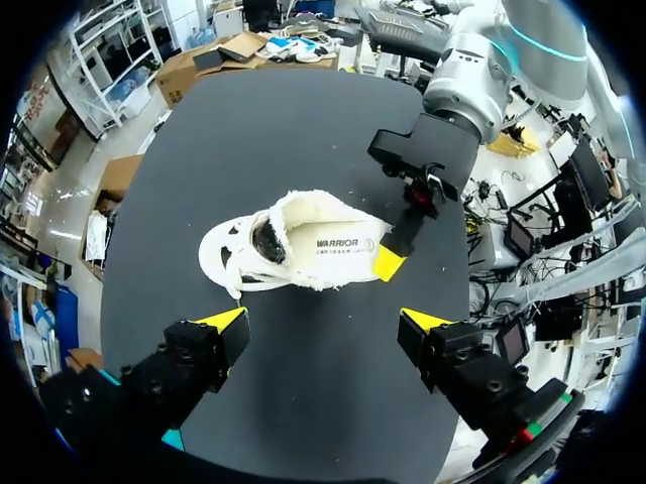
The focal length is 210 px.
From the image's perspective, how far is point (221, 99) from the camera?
1.328 feet

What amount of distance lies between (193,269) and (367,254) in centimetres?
25.0

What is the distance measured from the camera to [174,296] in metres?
0.255

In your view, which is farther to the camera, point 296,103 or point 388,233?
point 296,103

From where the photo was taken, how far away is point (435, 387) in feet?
0.181

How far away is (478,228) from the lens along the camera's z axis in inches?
35.76

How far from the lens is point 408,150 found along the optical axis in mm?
182

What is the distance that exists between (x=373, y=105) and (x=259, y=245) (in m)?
0.406

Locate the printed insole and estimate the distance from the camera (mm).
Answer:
(333, 245), 257 mm

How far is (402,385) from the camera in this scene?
0.773 ft

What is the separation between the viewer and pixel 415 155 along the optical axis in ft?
0.584

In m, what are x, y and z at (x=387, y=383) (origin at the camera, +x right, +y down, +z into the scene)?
(0.086, 0.206, 0.237)

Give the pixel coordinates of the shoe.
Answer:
(293,247)

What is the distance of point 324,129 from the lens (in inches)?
14.60

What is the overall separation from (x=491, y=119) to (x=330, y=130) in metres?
0.292

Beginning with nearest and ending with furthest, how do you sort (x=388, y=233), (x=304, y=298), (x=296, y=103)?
(x=388, y=233)
(x=304, y=298)
(x=296, y=103)

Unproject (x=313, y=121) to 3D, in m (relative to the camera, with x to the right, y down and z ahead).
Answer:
(-0.023, -0.227, 0.378)

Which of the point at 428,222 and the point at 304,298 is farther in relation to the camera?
the point at 428,222

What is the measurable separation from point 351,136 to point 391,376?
40.6cm
